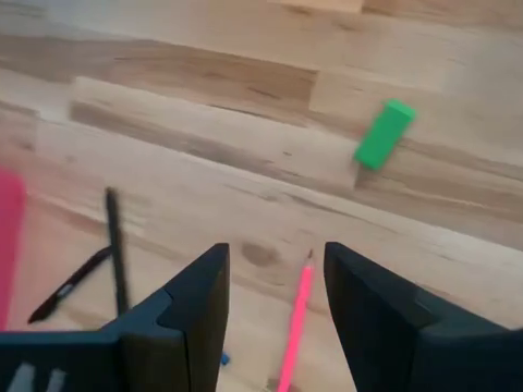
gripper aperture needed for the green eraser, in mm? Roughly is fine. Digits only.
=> 20
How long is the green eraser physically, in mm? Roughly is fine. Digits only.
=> 49
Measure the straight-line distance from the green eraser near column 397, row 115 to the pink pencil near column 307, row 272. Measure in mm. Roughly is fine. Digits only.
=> 133
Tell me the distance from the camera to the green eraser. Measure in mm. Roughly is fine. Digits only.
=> 245
